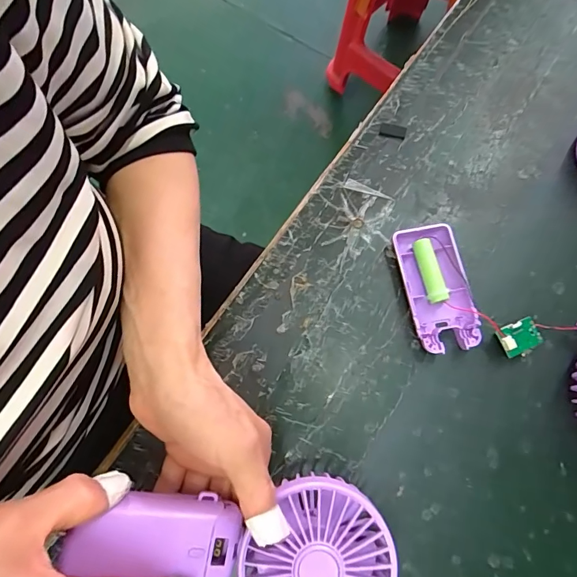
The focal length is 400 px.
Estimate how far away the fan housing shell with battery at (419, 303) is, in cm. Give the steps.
Edge pixels: (428, 225), (463, 350)
True size ≈ 9.6 cm
Size in the image = sqrt((463 - 428)^2 + (350 - 225)^2) = 130 px
Depth = focal length * true size / size in the image = 400 * 9.6 / 130 = 29.5 cm
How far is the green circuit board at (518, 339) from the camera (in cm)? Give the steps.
Edge pixels: (501, 347), (537, 328)
True size ≈ 2.8 cm
Size in the image = sqrt((537 - 501)^2 + (347 - 328)^2) = 41 px
Depth = focal length * true size / size in the image = 400 * 2.8 / 41 = 27.3 cm
